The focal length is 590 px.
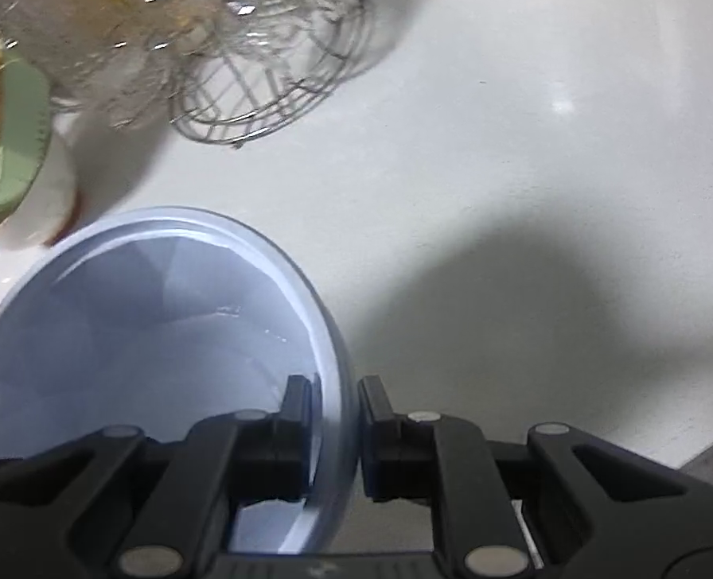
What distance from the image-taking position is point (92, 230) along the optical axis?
0.500 feet

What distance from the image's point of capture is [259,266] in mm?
141

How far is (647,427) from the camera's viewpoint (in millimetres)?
214

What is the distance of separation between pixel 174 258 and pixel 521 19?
277 millimetres

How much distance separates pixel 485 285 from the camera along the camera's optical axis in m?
0.271

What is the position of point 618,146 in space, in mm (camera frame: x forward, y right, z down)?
(267, 132, -69)

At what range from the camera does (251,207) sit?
0.358 m

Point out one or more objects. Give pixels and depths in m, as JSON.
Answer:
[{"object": "blue bowl", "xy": [126, 316], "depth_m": 0.173}, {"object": "white table", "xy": [595, 141], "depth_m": 0.274}]

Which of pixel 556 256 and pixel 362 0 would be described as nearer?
pixel 556 256

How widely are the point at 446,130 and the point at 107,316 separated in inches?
8.59

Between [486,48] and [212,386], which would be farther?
[486,48]

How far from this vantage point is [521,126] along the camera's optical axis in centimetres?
29.7

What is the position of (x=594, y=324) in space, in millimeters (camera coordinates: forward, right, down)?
(241, 103, 16)

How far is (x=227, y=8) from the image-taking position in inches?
12.29

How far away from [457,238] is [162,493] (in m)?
0.234

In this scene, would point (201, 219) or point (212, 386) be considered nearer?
point (201, 219)

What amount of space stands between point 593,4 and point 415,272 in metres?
0.201

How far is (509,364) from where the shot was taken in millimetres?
251
